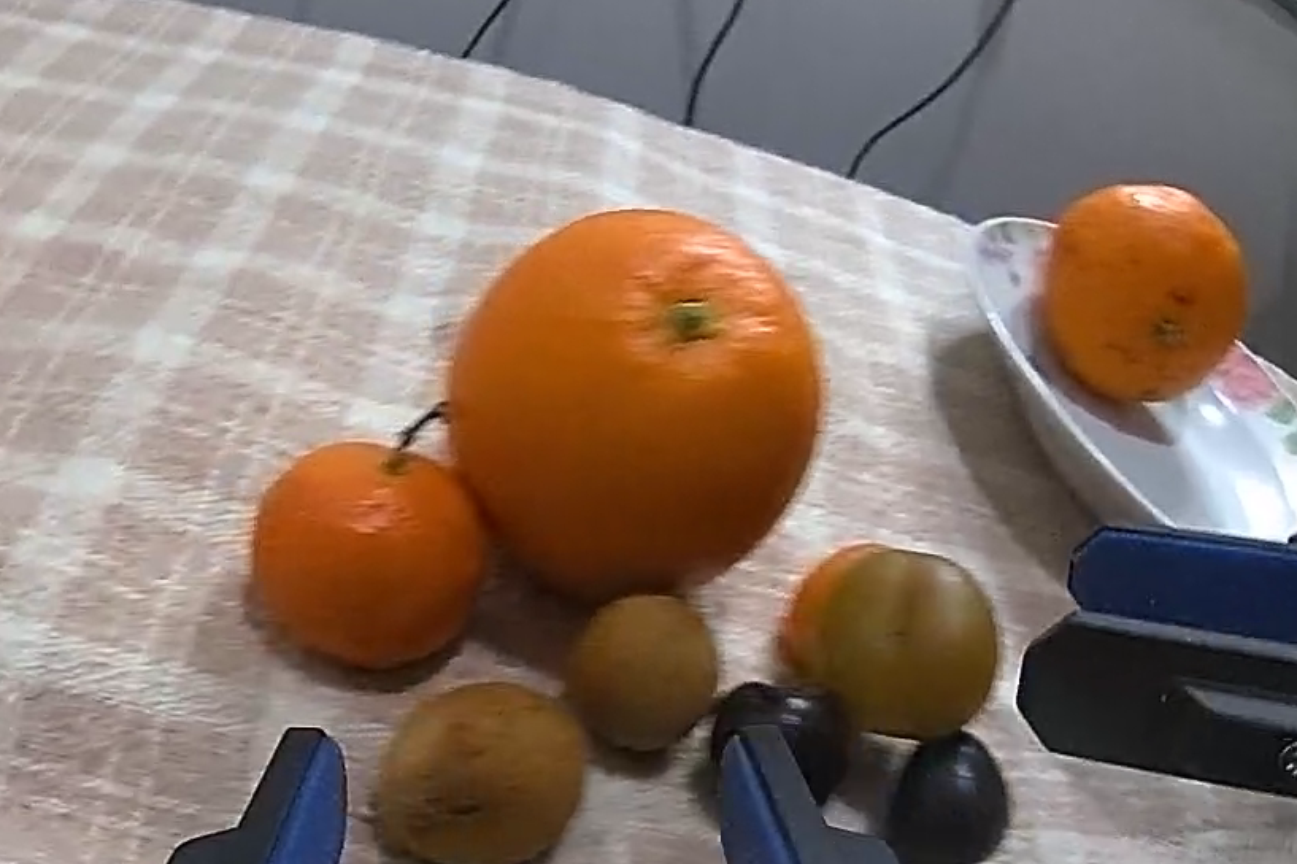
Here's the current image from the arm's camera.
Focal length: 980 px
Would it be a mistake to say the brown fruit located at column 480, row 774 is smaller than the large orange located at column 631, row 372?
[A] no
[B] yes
A
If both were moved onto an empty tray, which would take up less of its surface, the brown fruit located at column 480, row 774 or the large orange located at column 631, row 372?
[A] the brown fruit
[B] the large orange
A
